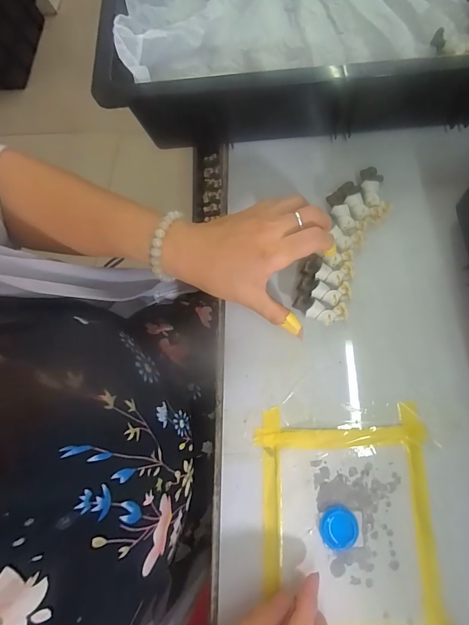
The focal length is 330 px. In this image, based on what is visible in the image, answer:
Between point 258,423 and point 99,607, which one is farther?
point 258,423

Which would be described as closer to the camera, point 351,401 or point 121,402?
point 121,402

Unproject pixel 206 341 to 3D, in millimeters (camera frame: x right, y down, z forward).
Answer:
(-27, 33, 447)

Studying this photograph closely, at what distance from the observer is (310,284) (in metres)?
0.295

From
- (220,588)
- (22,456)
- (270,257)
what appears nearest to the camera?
(22,456)

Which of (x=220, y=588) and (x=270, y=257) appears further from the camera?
(x=220, y=588)

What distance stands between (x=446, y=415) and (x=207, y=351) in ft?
0.898

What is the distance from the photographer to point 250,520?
293 millimetres

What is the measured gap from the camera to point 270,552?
0.916ft

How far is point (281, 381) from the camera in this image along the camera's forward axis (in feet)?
1.006

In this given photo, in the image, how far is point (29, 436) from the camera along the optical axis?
8.30 inches

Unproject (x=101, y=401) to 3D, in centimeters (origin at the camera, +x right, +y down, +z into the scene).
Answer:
(-8.1, 5.5, 24.5)

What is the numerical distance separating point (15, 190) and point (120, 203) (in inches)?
3.15

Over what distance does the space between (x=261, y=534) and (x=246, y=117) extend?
14.57 inches

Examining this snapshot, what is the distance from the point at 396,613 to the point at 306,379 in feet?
0.592

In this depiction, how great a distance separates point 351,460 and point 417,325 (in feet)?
0.443

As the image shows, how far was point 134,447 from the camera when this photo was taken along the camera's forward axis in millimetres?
265

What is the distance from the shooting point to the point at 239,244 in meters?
0.253

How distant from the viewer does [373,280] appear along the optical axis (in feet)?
0.998

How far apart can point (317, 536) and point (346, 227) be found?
0.265 m

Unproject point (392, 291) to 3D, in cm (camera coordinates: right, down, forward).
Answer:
(15.8, -2.2, 30.2)

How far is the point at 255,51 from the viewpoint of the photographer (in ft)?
1.099

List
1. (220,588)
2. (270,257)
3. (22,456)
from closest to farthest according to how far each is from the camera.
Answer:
(22,456) < (270,257) < (220,588)
